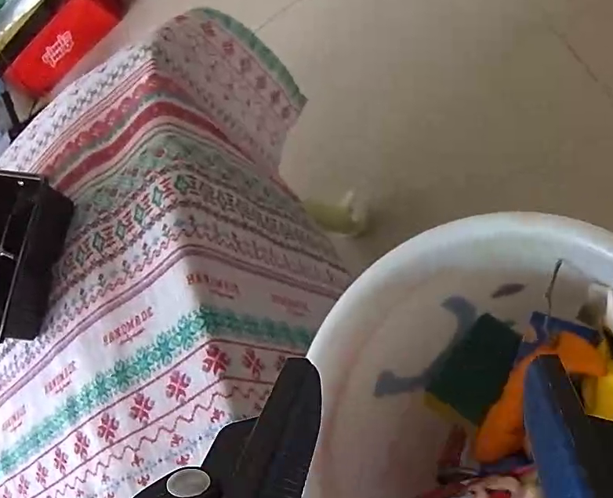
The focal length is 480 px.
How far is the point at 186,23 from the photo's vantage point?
0.412 m

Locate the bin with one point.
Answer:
(371, 445)

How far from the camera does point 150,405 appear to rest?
0.928 ft

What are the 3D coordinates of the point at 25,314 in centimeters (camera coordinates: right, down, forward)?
(-20.7, 5.0, 34.1)

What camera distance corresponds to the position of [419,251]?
23.6 cm

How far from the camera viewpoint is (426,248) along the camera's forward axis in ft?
0.769

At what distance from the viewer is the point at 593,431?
0.081m

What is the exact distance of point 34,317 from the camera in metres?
0.347

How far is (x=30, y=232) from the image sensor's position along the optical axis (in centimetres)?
34.2

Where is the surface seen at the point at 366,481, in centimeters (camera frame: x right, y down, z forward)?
(2.6, 12.1, 25.2)

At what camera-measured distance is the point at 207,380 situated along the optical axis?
0.267m
